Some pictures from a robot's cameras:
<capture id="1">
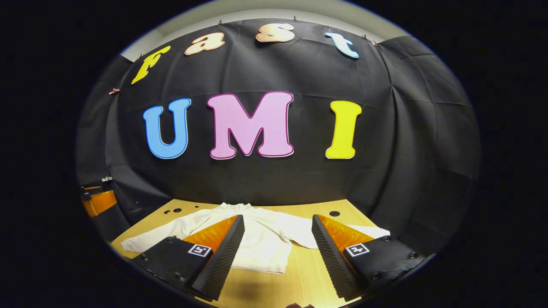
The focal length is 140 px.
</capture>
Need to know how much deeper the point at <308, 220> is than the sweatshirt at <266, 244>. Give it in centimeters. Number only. 16.3
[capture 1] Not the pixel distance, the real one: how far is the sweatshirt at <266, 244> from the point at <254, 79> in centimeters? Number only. 72.9
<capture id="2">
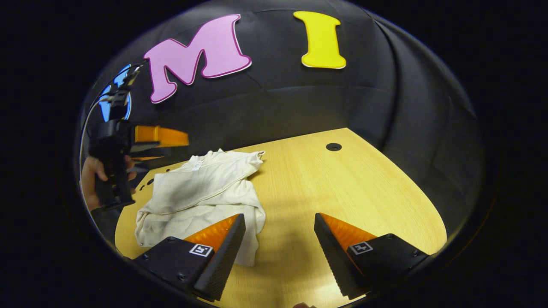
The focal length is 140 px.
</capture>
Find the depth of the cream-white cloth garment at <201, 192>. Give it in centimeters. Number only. 34.8
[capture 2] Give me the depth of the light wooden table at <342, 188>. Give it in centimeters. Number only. 28.9
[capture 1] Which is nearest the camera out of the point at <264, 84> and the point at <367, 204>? point at <264, 84>
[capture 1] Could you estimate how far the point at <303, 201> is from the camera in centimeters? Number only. 67.4
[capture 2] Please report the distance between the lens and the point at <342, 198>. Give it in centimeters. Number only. 26.3
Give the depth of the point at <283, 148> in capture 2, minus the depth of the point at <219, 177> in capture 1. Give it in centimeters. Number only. -11.6
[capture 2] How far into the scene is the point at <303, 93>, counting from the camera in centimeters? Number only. 40.9
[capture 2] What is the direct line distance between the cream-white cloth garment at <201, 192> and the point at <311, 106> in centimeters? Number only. 48.6
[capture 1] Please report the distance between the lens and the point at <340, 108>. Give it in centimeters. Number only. 54.2
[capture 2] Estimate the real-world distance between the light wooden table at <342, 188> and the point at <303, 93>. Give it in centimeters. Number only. 35.3
